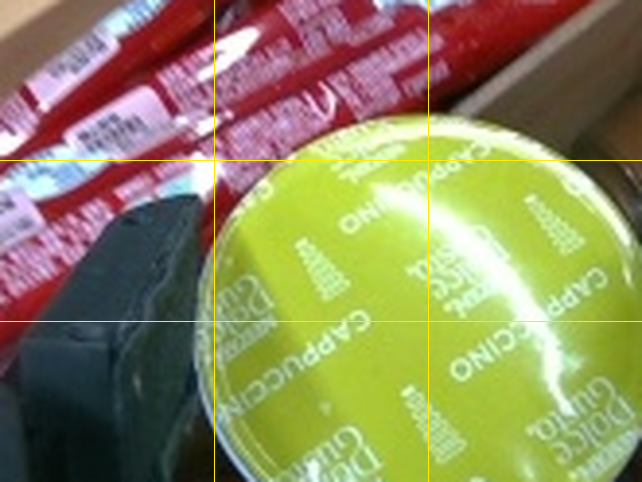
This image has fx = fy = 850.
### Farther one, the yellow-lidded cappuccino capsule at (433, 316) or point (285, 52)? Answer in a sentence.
It's point (285, 52).

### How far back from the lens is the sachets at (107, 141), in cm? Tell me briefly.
13.3cm, roughly.

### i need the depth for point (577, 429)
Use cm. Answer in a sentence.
That's 7.9cm.

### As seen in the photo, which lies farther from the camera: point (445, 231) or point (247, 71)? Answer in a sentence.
The farther one is point (247, 71).

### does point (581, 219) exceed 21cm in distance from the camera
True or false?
false

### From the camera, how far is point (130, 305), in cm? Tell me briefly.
7.3cm, roughly.

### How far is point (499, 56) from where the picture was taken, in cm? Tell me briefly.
14.4cm or so.

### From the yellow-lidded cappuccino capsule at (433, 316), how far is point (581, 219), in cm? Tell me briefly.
About 1.9cm.

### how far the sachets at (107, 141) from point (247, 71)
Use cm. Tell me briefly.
~2.7cm

